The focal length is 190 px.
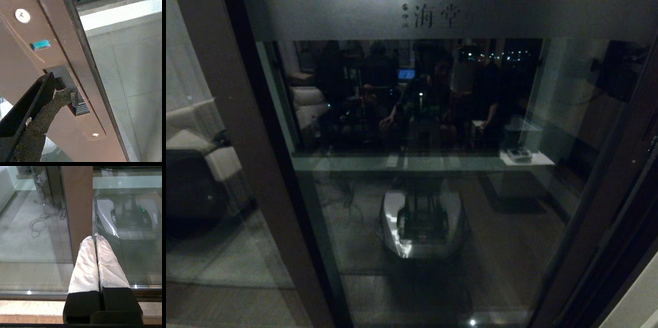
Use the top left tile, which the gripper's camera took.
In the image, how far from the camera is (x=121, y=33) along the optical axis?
5.502ft

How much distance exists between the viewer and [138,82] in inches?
52.84

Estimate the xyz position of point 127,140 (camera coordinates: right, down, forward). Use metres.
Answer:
(0.290, 0.367, 1.142)

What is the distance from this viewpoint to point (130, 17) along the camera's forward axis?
175.8 centimetres

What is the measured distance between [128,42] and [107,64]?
0.284 meters

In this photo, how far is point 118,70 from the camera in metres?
1.462

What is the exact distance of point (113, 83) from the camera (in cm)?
140.8

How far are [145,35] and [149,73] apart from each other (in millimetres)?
414

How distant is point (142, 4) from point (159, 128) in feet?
3.735

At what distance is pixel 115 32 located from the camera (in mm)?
1699

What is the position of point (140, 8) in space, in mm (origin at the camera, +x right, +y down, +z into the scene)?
(548, -671, 1688)

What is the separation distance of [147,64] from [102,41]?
480mm

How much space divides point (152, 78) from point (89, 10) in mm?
871

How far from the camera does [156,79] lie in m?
1.307

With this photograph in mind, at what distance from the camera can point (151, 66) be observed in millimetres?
1380

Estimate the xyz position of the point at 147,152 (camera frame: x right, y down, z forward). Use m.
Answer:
(0.390, 0.418, 1.063)

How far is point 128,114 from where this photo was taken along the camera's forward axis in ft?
4.046
